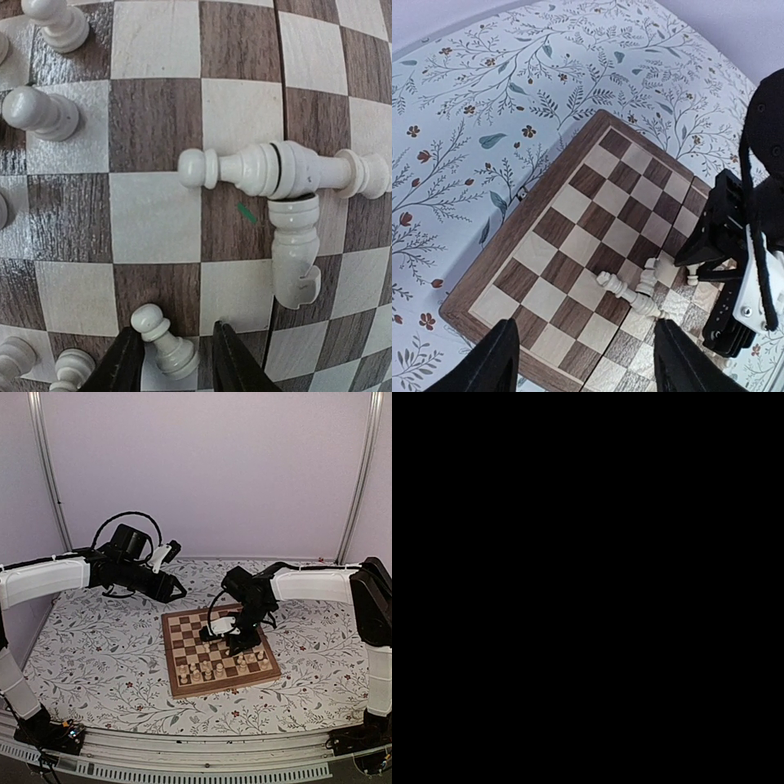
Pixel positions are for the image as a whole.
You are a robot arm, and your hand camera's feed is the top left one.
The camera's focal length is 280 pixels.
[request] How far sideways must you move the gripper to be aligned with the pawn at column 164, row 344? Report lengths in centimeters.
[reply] left 0.4 centimetres
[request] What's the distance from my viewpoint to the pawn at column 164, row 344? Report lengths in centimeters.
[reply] 9.0 centimetres
